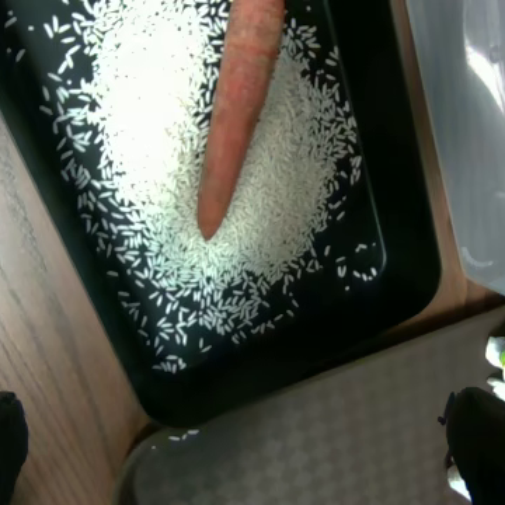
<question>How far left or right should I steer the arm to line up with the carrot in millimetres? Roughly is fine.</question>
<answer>10 mm to the right</answer>
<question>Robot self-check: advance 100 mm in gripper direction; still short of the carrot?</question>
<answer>yes</answer>
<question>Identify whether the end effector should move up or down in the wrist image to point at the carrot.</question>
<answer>up</answer>
